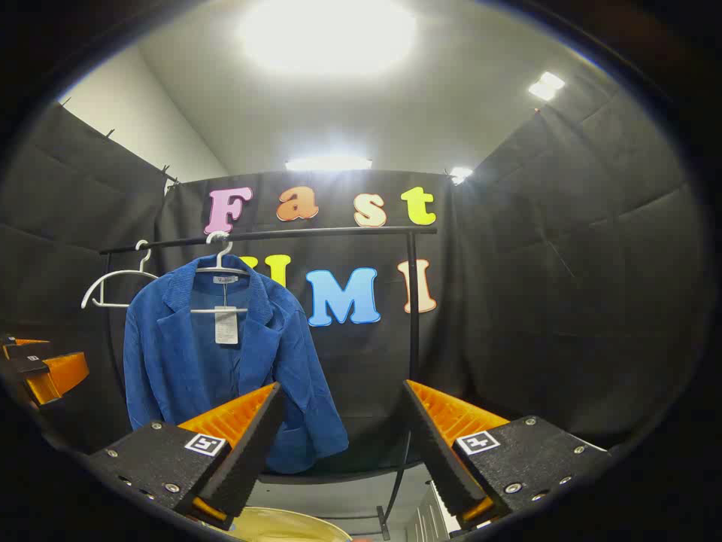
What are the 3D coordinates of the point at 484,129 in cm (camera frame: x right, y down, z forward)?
(145.6, -183.2, 203.2)

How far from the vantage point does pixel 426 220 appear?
4.180 feet

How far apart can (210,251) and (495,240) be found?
1.352 metres

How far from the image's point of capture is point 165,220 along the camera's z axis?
3.265 feet

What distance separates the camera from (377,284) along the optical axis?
116.3 centimetres

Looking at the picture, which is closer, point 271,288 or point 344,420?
point 271,288

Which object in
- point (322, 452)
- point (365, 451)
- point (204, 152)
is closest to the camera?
point (322, 452)

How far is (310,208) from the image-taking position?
1.221m

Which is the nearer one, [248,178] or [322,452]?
[322,452]

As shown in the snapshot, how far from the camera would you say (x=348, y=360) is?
1013mm

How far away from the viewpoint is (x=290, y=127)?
204.4 cm

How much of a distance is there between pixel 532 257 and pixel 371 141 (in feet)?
7.814

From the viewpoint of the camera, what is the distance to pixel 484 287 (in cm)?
98.7

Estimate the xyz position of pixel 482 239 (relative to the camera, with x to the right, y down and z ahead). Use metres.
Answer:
(0.581, -0.170, 1.038)

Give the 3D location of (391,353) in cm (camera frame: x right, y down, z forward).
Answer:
(14.6, 43.3, 105.6)

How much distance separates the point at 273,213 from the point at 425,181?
0.921 meters

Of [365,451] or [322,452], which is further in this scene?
[365,451]

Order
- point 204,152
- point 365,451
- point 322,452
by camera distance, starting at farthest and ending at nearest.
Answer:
point 204,152 > point 365,451 > point 322,452

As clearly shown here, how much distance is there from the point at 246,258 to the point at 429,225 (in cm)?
98.1

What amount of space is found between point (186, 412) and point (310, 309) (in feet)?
2.641

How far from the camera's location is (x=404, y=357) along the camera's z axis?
1.056 m

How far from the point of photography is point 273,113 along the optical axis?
1.776m

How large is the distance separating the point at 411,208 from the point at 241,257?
3.139ft
